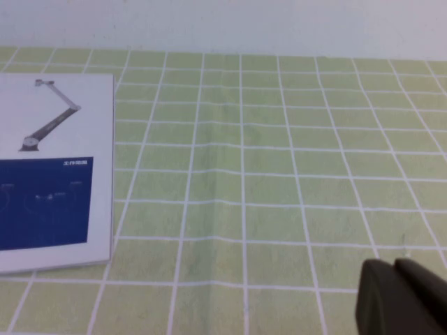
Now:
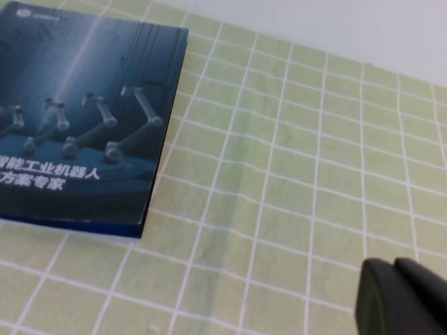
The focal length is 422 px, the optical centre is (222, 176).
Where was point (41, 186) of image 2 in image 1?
out of view
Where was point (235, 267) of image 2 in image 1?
[227, 275]
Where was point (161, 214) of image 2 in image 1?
[134, 239]
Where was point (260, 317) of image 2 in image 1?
[268, 321]
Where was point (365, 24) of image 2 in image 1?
[305, 17]
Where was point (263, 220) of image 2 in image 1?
[248, 220]
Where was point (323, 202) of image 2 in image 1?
[309, 189]
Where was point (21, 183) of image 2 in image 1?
out of view
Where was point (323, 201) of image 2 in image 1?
[309, 187]
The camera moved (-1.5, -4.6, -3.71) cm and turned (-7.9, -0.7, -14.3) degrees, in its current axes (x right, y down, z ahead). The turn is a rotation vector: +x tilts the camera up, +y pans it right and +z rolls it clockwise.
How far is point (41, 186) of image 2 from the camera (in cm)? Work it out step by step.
Match in image 1: out of view, so can't triangulate
Estimated depth ≈ 34.8 cm
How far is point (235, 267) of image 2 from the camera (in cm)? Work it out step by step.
Match in image 1: (227, 275)
Lens distortion: small
With the camera's turn undone = (227, 275) rotated by (7.9, 0.7, 14.3) degrees = (215, 215)
Shift in y = 215 − 267 = -52 px
Pixels from centre = 215 − 176 = 39 px
Depth = (focal length × move down − pixels from centre × move ahead) ÷ shift = (422 × (-4.6) − 39 × (-3.71)) ÷ (-52) = (-1941.2 − (-144.69)) ÷ (-52) = -1796.51 ÷ (-52) = 34.5 cm
